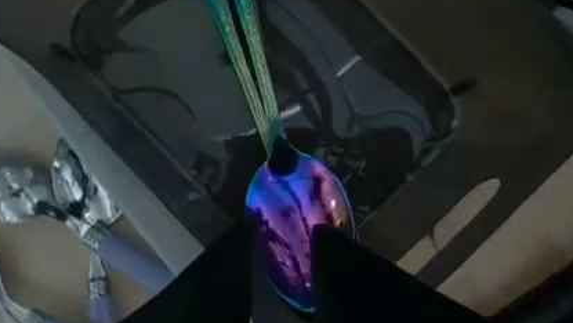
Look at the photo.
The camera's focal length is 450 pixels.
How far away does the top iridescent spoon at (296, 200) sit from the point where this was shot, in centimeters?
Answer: The camera is 16.2 cm from the top iridescent spoon at (296, 200).
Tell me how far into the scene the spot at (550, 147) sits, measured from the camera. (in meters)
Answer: Looks like 0.227 m.
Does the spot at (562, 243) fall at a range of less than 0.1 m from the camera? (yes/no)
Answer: No.
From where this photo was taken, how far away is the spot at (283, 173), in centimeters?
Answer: Roughly 16.7 cm from the viewpoint.
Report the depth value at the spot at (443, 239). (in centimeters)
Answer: 22.4 cm or so.
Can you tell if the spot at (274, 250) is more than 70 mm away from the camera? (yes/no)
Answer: Yes.
